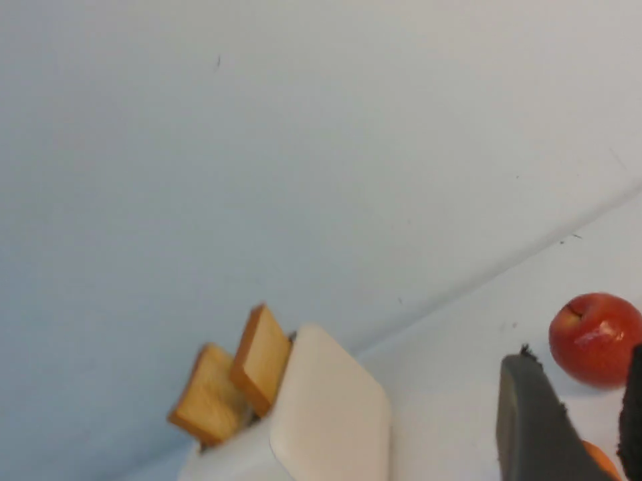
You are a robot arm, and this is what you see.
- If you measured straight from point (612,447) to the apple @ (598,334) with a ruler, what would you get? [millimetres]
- 86 mm
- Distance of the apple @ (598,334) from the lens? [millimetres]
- 469 mm
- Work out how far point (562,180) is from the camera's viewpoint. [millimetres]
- 691 mm
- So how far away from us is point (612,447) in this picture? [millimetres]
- 453 mm
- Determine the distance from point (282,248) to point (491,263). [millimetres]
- 264 mm
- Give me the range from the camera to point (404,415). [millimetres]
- 677 mm
